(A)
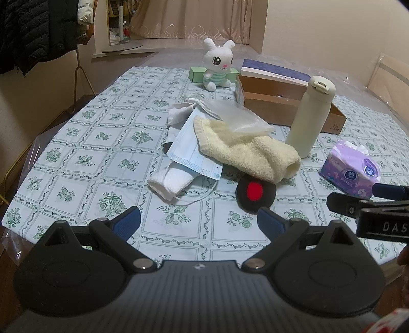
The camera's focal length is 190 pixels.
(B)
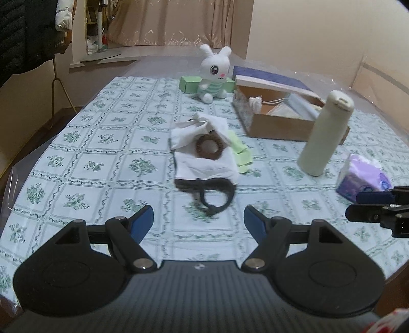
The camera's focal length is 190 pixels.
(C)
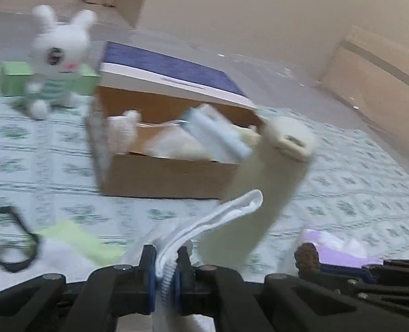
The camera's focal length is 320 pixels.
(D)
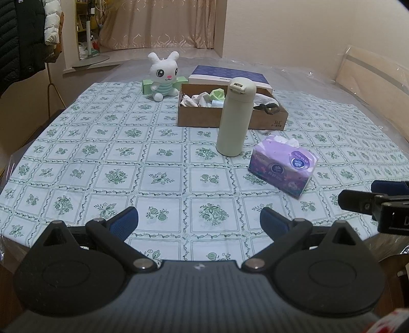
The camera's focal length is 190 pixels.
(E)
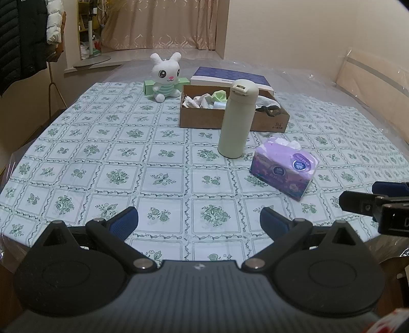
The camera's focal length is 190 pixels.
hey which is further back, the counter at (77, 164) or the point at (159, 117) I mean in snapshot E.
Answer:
point at (159, 117)
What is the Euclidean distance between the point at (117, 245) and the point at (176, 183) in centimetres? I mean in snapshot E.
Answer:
30.9
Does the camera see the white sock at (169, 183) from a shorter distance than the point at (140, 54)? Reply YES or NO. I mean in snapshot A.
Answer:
YES
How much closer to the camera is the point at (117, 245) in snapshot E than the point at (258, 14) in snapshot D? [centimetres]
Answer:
106.2
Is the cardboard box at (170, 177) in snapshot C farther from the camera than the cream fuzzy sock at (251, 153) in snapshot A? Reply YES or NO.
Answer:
YES
